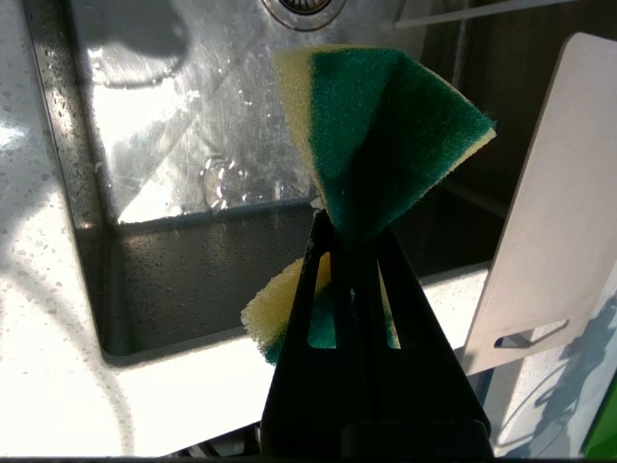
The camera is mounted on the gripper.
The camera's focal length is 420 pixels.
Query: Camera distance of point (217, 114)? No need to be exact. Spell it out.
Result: forty-seven centimetres
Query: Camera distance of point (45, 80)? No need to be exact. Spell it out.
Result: twenty-three centimetres
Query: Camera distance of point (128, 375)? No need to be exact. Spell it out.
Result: twenty-nine centimetres
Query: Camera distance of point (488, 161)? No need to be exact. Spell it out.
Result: fifty-six centimetres
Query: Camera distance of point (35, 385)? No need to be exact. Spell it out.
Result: twenty-six centimetres
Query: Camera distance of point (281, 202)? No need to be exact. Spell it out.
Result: fifty-four centimetres
